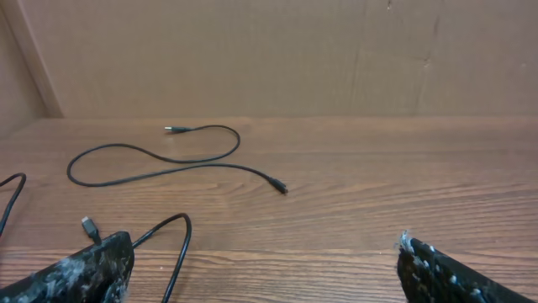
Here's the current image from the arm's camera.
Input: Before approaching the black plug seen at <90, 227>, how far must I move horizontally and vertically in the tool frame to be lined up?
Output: 21.1 centimeters left, then 14.8 centimeters down
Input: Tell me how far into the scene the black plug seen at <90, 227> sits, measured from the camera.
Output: 31.9 centimeters
